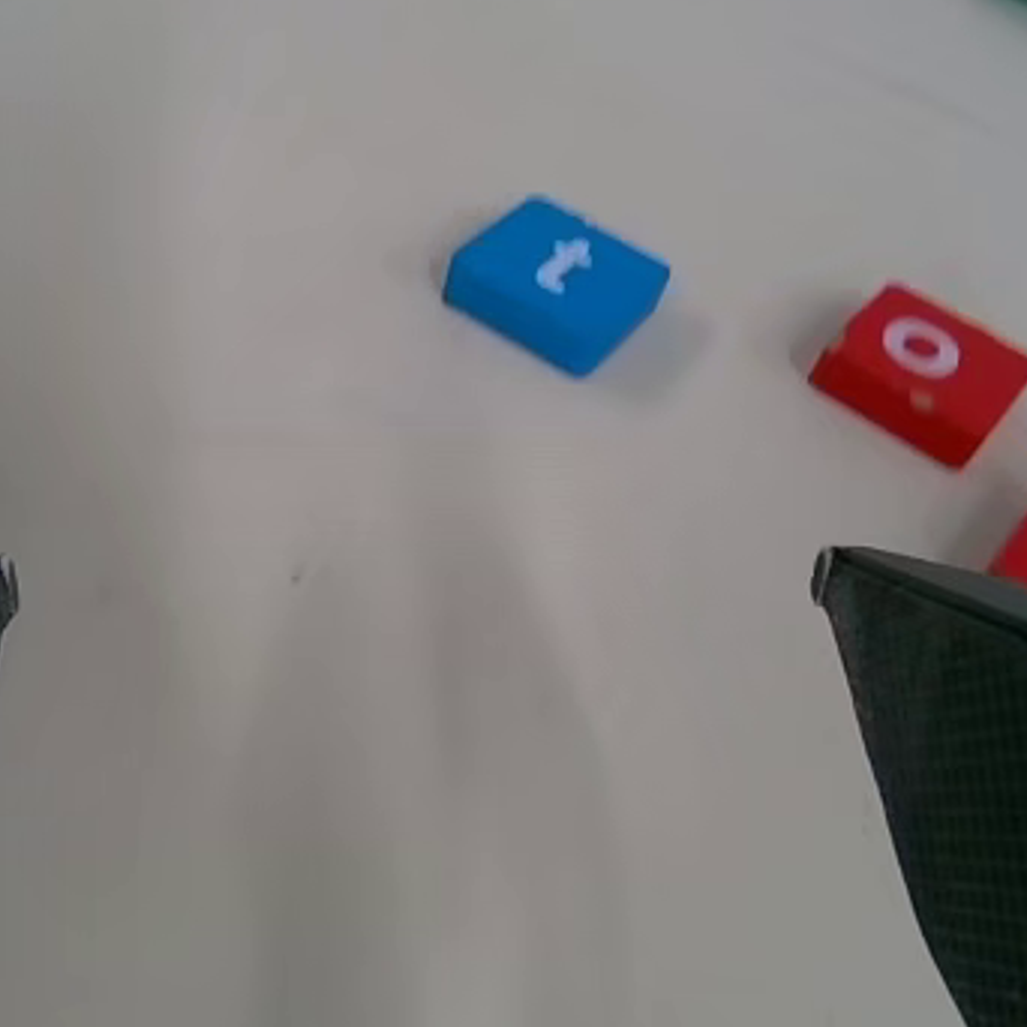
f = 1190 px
the blue block near (551, 280) width across:
3.2 cm
